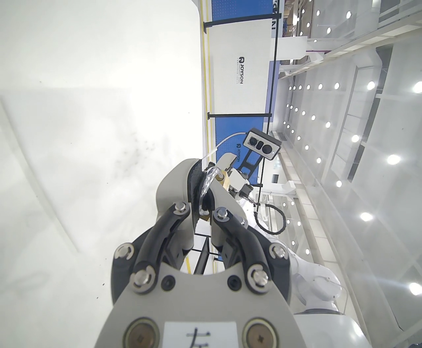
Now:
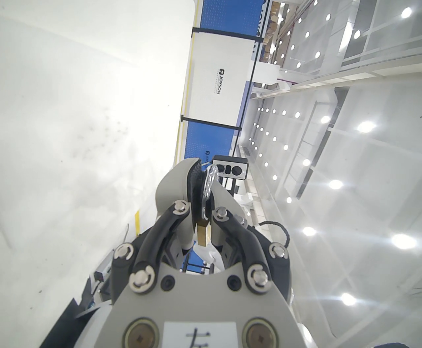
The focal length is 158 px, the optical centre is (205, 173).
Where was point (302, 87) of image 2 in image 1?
[337, 54]
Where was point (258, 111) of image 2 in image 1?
[290, 90]
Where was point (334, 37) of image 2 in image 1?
out of view
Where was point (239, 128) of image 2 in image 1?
[269, 114]
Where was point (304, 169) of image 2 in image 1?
[354, 147]
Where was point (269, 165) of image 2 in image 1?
[310, 147]
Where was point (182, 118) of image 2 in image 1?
[209, 116]
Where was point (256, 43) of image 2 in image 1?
[274, 20]
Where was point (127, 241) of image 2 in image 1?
hidden
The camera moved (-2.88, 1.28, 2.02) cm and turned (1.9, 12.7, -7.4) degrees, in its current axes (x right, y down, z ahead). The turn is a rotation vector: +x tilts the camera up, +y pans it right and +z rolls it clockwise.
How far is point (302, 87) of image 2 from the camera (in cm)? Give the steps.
Same point in image 1: (337, 54)
Lens distortion: too large to triangulate
Depth ≈ 863.2 cm
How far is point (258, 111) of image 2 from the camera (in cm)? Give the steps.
Same point in image 1: (290, 90)
Lens distortion: small
With the camera's turn undone = (290, 90) rotated by (-1.9, -12.7, 7.4) degrees = (257, 112)
Shift in x = 257 − 258 = -1 px, too small to triangulate
Depth ≈ 1104.0 cm
